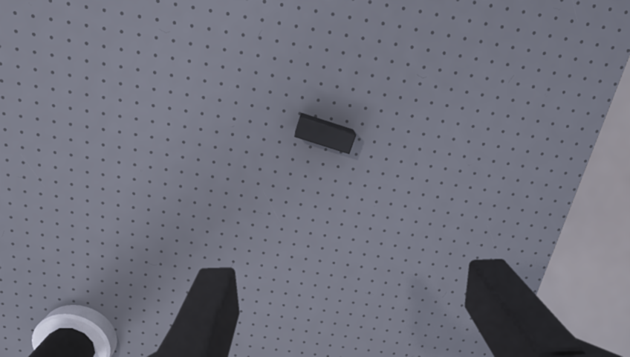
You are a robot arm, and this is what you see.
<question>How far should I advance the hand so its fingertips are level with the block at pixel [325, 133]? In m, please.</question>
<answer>0.274</answer>
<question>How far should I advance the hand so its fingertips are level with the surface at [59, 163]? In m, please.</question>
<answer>0.302</answer>
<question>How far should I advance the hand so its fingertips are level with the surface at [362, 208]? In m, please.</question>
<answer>0.303</answer>
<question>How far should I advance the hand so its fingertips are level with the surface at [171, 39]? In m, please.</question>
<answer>0.305</answer>
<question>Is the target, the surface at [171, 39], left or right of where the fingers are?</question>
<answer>left</answer>
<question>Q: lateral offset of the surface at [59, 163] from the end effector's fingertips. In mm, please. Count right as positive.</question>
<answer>-277</answer>
